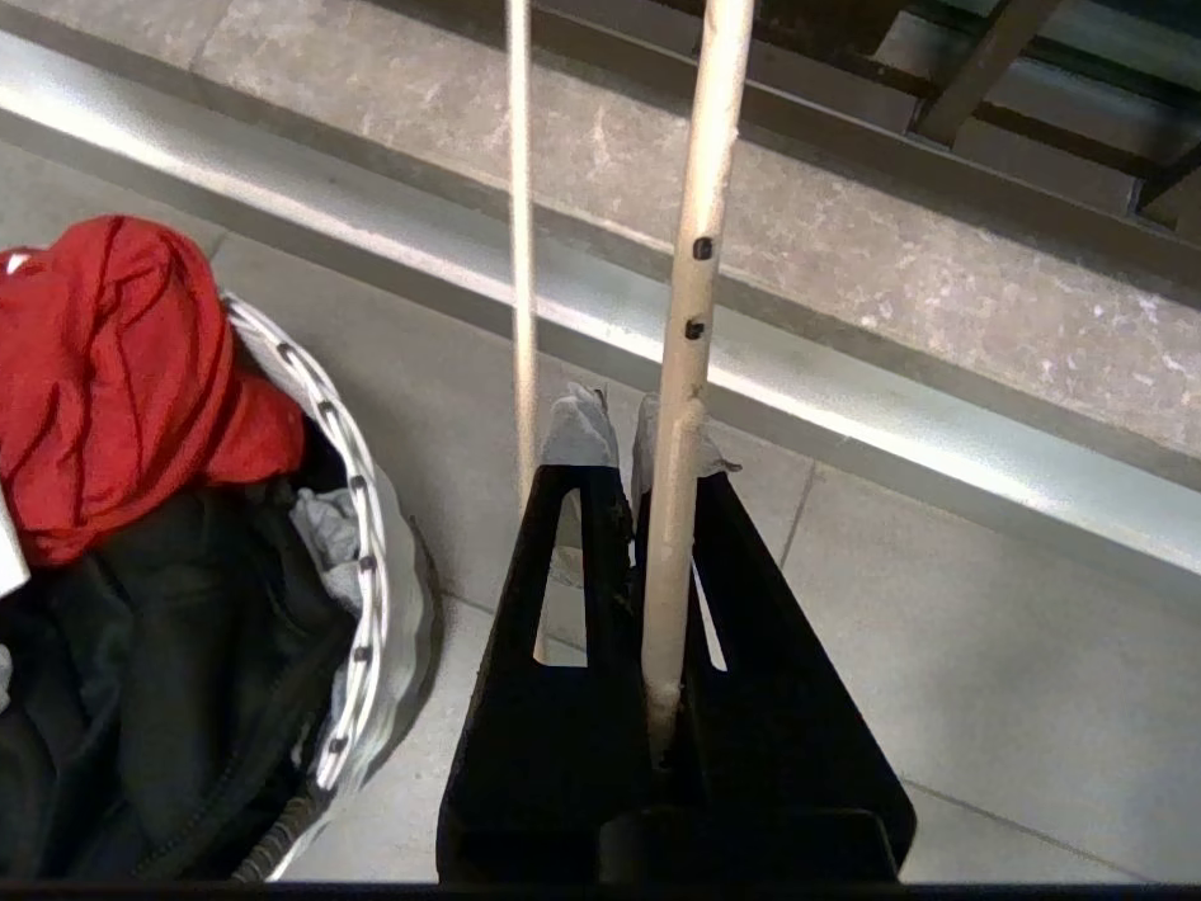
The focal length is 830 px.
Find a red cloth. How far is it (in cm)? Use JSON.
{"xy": [123, 407], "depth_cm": 37.0}
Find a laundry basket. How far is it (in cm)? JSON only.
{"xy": [389, 661], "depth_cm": 37.8}
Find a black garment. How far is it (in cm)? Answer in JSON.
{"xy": [128, 776], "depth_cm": 35.6}
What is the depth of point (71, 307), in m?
0.36
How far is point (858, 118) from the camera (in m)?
0.45
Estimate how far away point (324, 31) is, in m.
0.53
